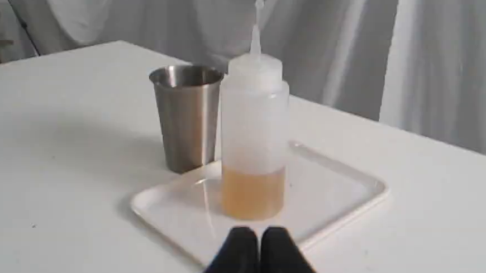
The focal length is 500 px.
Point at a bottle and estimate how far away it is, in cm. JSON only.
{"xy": [255, 87], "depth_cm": 48.5}
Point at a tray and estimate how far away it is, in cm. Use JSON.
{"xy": [332, 192], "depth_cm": 61.2}
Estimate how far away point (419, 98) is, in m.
1.283
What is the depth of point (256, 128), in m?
0.495
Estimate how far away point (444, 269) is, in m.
0.495
